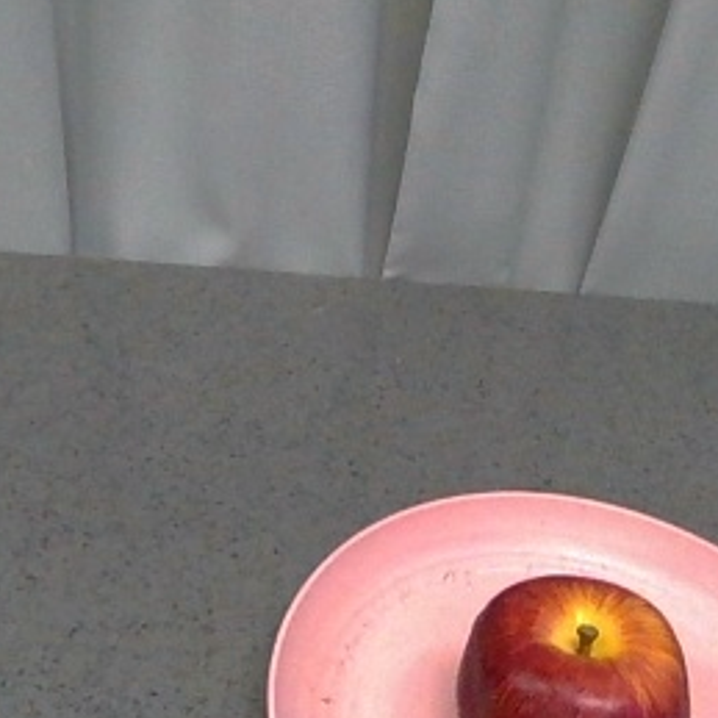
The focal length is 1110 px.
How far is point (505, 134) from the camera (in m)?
0.65
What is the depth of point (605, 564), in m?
0.48
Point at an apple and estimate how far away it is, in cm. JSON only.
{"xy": [572, 666], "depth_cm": 35.6}
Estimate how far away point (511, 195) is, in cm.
68.1
